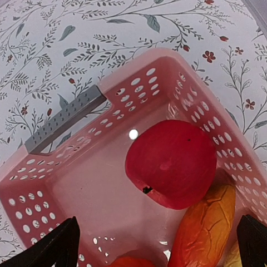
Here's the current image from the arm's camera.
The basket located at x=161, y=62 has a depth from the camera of 14.1 centimetres.
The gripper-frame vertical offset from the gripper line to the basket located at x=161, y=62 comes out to 7.6 centimetres up.
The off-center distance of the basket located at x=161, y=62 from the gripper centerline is 0.3 centimetres right.
